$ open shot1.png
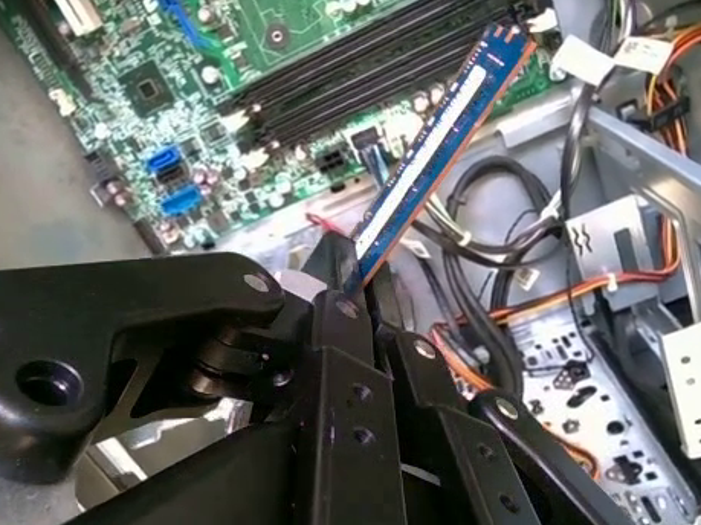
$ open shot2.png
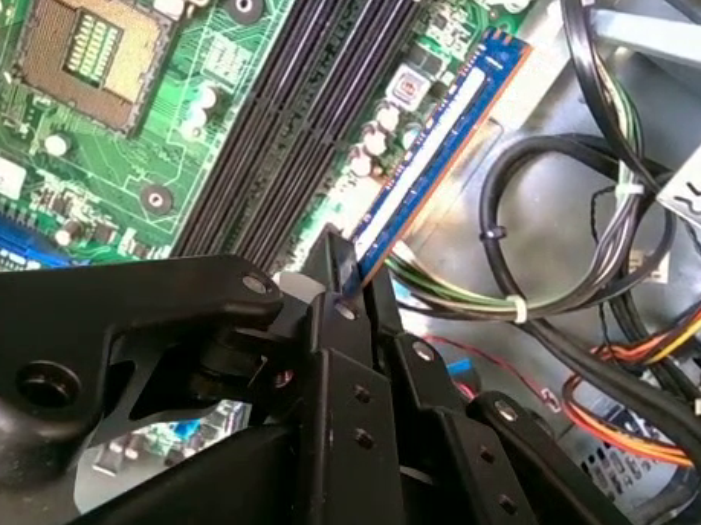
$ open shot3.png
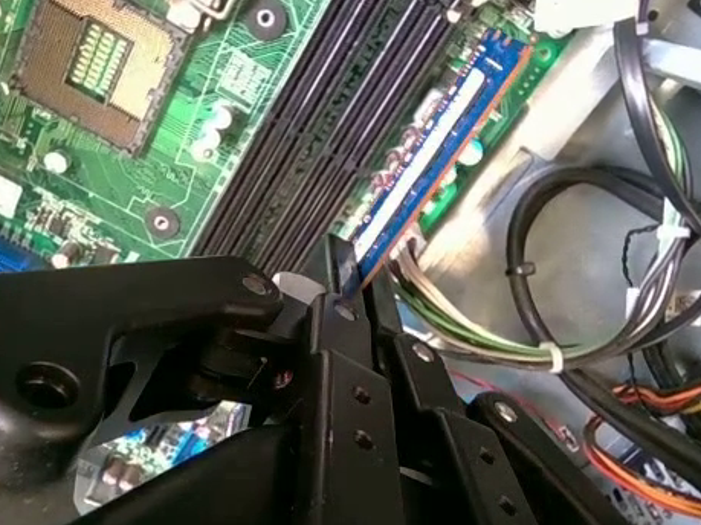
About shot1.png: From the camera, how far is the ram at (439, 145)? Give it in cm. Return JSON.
{"answer_cm": 14.3}
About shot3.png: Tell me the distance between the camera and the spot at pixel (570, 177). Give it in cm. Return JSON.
{"answer_cm": 21.2}
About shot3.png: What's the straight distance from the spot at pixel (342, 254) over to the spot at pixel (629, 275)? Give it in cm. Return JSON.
{"answer_cm": 12.9}
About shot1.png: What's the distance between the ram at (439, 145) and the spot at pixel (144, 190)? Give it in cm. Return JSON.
{"answer_cm": 23.1}
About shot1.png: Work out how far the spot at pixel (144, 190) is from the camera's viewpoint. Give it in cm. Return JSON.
{"answer_cm": 33.0}
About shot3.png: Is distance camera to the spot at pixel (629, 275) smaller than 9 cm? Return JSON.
{"answer": false}
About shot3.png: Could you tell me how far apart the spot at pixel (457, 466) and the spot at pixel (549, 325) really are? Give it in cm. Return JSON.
{"answer_cm": 17.1}
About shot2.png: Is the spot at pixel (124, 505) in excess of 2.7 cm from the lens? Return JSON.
{"answer": true}
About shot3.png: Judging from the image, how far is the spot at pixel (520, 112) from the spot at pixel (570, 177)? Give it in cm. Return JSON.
{"answer_cm": 3.0}
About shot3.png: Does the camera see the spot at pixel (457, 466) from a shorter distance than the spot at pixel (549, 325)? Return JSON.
{"answer": true}
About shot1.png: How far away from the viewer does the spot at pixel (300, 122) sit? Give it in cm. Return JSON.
{"answer_cm": 31.2}
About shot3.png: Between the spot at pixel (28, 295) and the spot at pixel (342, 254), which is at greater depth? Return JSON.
{"answer": "spot at pixel (342, 254)"}
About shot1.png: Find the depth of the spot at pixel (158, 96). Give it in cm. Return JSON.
{"answer_cm": 30.9}
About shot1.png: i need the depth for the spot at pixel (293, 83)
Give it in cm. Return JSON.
{"answer_cm": 30.4}
